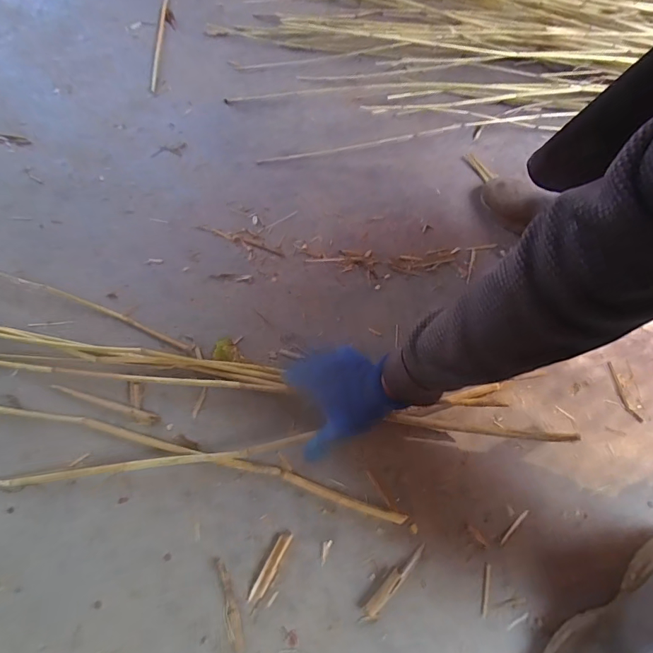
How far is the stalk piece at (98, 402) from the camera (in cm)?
60.0
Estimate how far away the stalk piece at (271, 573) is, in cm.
52.0
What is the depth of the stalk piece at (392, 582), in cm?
50.9
